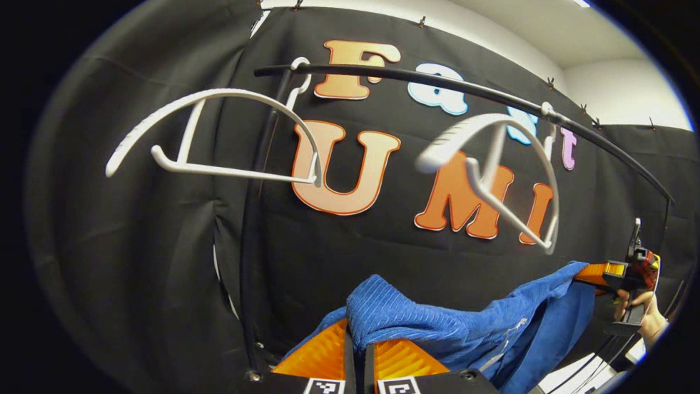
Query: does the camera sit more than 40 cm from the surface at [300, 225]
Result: yep
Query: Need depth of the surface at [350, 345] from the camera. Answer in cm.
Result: It's about 9.0 cm away.
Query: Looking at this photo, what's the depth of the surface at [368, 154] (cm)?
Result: The camera is 69.3 cm from the surface at [368, 154].
